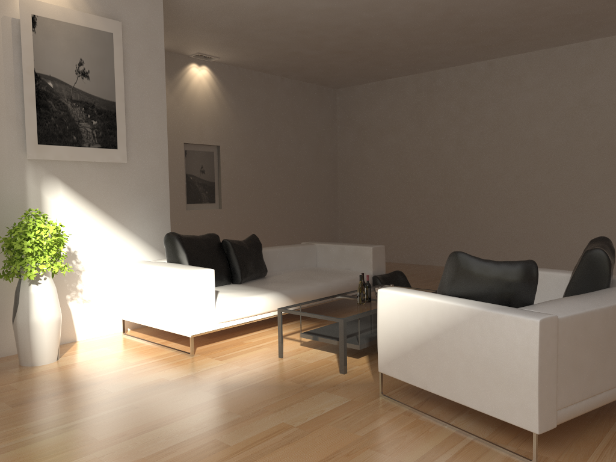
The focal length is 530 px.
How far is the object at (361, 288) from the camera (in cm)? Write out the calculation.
Edge pixels: (361, 273), (361, 304)
Real span ≈ 27.2 cm
Span in pixels = 304 − 273 = 31 px
Depth = focal length × real span / span in pixels = 530 × 27.2 / 31 = 465.0 cm
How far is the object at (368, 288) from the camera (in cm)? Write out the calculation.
Edge pixels: (368, 275), (368, 302)
Real span ≈ 24.3 cm
Span in pixels = 302 − 275 = 27 px
Depth = focal length × real span / span in pixels = 530 × 24.3 / 27 = 477.0 cm
